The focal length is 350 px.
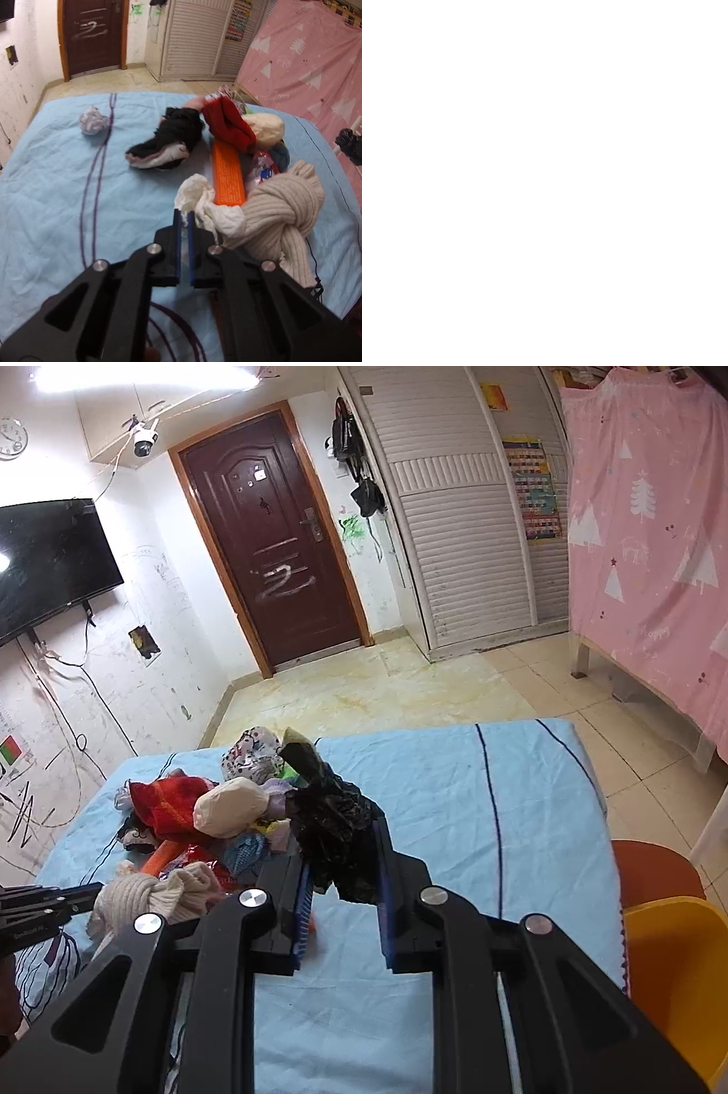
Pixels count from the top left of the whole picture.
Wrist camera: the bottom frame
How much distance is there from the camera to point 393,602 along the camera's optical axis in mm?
2444

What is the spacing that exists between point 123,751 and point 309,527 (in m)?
1.878

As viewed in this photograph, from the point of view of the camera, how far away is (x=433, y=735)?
0.978 feet

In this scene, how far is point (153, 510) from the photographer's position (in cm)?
176.0

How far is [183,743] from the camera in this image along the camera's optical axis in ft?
5.643

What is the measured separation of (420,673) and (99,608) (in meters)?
1.784

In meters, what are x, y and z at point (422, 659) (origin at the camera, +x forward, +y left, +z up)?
(2.173, -0.380, 0.458)

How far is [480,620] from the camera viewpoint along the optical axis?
196.6 cm

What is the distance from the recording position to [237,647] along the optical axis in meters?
2.491

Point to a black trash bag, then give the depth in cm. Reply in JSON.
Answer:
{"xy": [335, 825], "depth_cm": 10.5}

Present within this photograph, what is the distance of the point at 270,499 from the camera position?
1949mm

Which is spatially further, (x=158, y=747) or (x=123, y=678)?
(x=158, y=747)

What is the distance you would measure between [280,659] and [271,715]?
0.713 m

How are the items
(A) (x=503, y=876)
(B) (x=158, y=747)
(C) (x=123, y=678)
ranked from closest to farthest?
(A) (x=503, y=876)
(C) (x=123, y=678)
(B) (x=158, y=747)

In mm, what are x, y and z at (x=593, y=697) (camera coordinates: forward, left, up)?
(1407, -1122, 171)

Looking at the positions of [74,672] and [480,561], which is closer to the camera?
[74,672]

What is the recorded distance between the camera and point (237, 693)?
8.457ft

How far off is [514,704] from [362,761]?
1443mm
